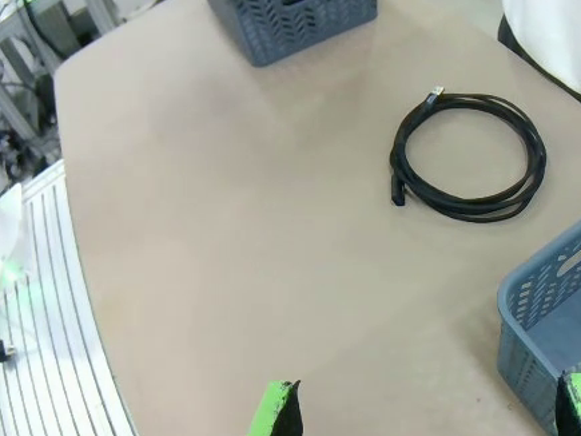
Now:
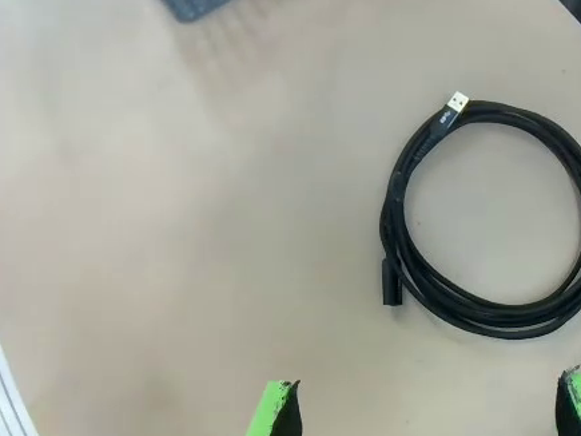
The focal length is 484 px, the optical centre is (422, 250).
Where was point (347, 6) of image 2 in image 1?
[367, 56]
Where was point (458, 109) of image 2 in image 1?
[438, 93]
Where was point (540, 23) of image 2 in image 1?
[491, 57]
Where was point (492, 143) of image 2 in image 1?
[462, 119]
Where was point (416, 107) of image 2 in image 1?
[412, 104]
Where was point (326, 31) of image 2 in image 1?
[354, 69]
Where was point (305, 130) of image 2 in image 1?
[340, 118]
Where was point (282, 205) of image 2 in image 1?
[324, 157]
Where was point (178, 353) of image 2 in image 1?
[240, 247]
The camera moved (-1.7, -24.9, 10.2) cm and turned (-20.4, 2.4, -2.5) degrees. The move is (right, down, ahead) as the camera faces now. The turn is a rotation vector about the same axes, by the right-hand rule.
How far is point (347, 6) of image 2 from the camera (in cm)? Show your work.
In image 1: (367, 56)
Lens distortion: too large to triangulate
Estimated depth ≈ 37.3 cm
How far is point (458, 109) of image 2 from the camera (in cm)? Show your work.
In image 1: (438, 93)
Lens distortion: too large to triangulate
Estimated depth ≈ 33.1 cm
